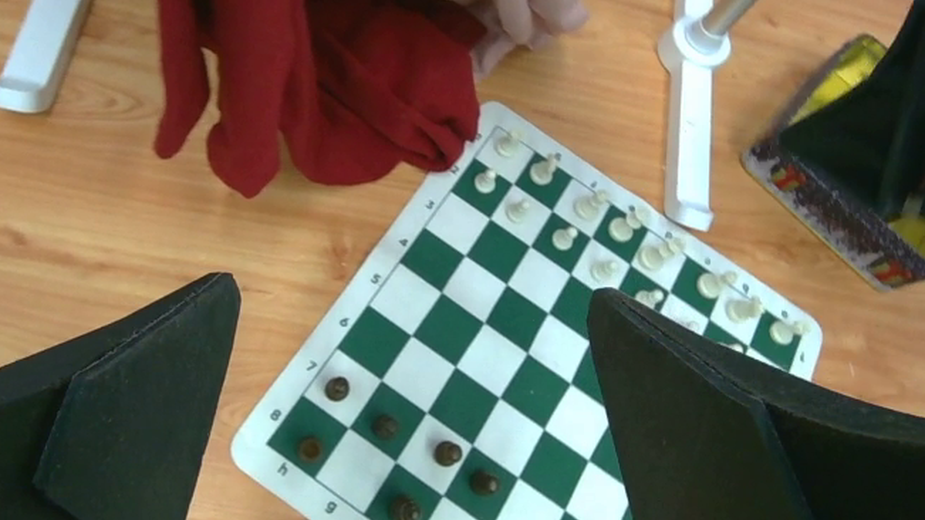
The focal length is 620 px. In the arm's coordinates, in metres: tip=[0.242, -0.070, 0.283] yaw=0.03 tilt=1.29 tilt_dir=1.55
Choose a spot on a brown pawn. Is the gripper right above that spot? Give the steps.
Brown pawn: at (337, 387)
Spot straight below the gripper: (329, 414)
Error right in the picture ≈ 0.002 m
Error up in the picture ≈ 0.015 m
Picture right, in the arm's axes = (cos(yaw), sin(yaw)) = (cos(0.03), sin(0.03)) = (1.000, 0.030)
Picture up, in the arm's axes = (-sin(yaw), cos(yaw)) = (-0.030, 1.000)
Move = error right × picture right + error up × picture up = 0.002 × (1.000, 0.030) + 0.015 × (-0.030, 1.000) = (0.002, 0.015) m
New position = tip + move = (0.242, -0.070) + (0.002, 0.015) = (0.244, -0.055) m
Length of the move = √(0.002² + 0.015²) = 0.015 m
Lined up (within 0.02 m)? 0.015 < 0.02, so yes
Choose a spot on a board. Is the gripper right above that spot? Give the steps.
Board: at (445, 347)
Spot straight below the gripper: (329, 414)
Error right in the picture ≈ 0.076 m
Error up in the picture ≈ 0.049 m
Picture right, in the arm's axes = (cos(yaw), sin(yaw)) = (cos(0.03), sin(0.03)) = (1.000, 0.030)
Picture up, in the arm's axes = (-sin(yaw), cos(yaw)) = (-0.030, 1.000)
Move = error right × picture right + error up × picture up = 0.076 × (1.000, 0.030) + 0.049 × (-0.030, 1.000) = (0.075, 0.051) m
New position = tip + move = (0.242, -0.070) + (0.075, 0.051) = (0.317, -0.019) m
Length of the move = √(0.075² + 0.051²) = 0.091 m
Lined up (within 0.02 m)? 0.091 ≥ 0.02, so no
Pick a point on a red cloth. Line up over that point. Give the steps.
Red cloth: at (345, 67)
Spot straight below the gripper: (329, 414)
Error right in the picture ≈ -0.009 m (measured in the arm's xy plane; from this camera angle, the point appears right of the landing spot)
Error up in the picture ≈ 0.235 m
Picture right, in the arm's axes = (cos(yaw), sin(yaw)) = (cos(0.03), sin(0.03)) = (1.000, 0.030)
Picture up, in the arm's axes = (-sin(yaw), cos(yaw)) = (-0.030, 1.000)
Move = error right × picture right + error up × picture up = -0.009 × (1.000, 0.030) + 0.235 × (-0.030, 1.000) = (-0.016, 0.235) m
New position = tip + move = (0.242, -0.070) + (-0.016, 0.235) = (0.226, 0.165) m
Length of the move = √((-0.016)² + 0.235²) = 0.236 m
Lined up to begin with (within 0.02 m)? 0.236 ≥ 0.02, so no
